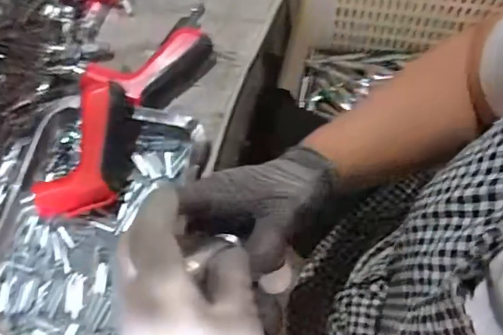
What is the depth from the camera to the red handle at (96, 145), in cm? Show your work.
Opposite edges: (115, 81), (52, 217)
True span across the view: about 14.1 cm
Span in the image = sqrt((115 - 52)^2 + (217 - 81)^2) = 150 px
Focal length: about 490 px
Depth = focal length * true span / span in the image = 490 * 14.1 / 150 = 46.1 cm
